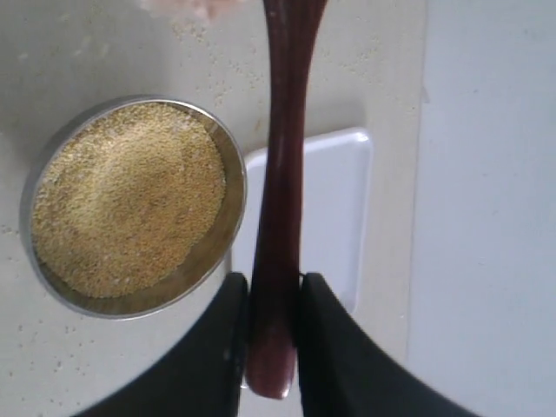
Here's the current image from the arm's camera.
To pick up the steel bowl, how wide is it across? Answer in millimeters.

136 millimetres

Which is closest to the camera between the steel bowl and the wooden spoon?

the wooden spoon

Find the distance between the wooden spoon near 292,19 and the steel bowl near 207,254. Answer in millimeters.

228 millimetres

